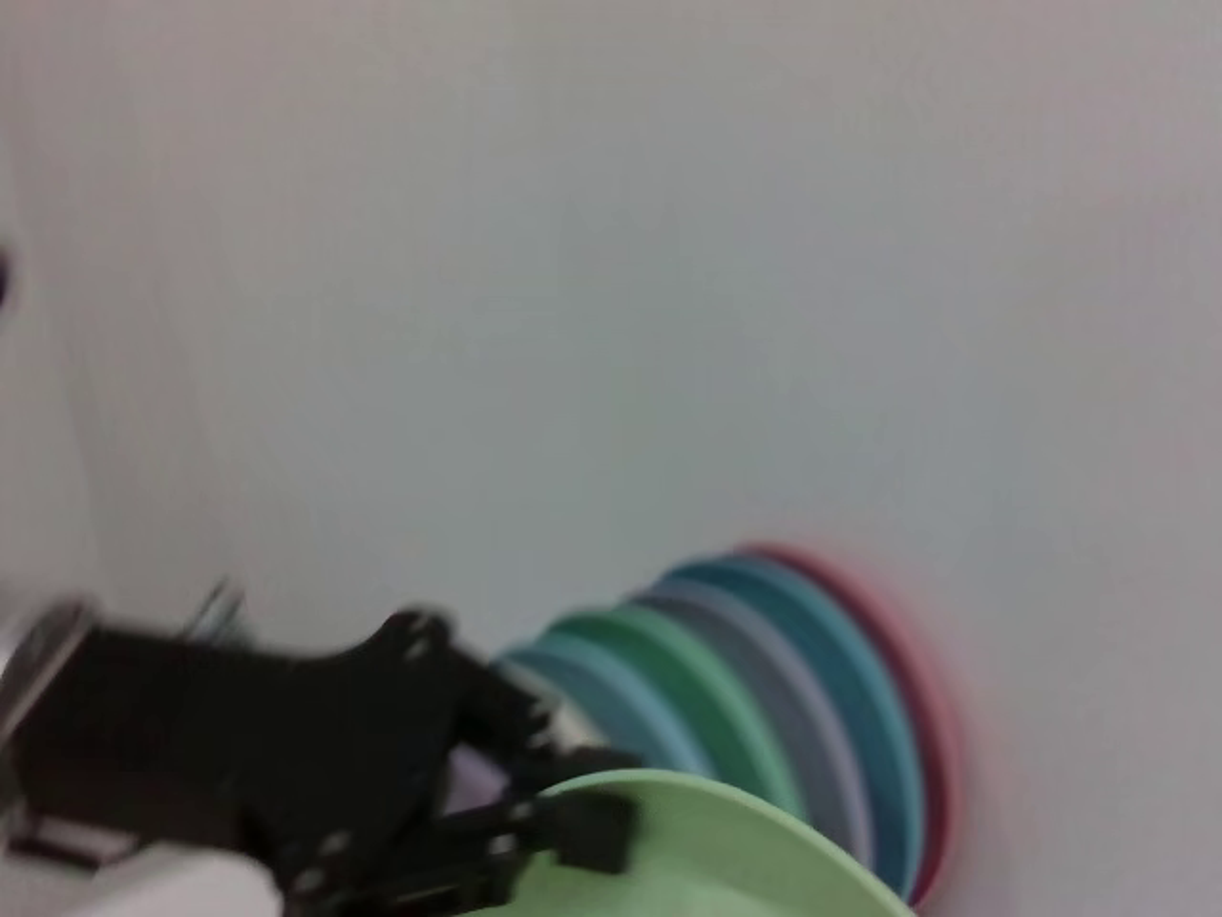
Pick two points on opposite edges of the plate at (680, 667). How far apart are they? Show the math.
Physical span ≈ 10.4 cm
Edges: (598, 613), (795, 783)
Span in the image = √((795 − 598)² + (783 − 613)²) = 260 px
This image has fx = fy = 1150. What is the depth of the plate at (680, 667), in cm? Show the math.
Depth = focal length × physical span ÷ span in the image = 1150 × 10.4 ÷ 260 = 46.0 cm
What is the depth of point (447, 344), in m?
0.684
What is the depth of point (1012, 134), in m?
0.435
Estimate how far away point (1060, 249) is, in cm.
43.7
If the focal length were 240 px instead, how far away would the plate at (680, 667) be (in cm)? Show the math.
Depth = focal length × physical span ÷ span in the image = 240 × 10.4 ÷ 260 = 9.6 cm
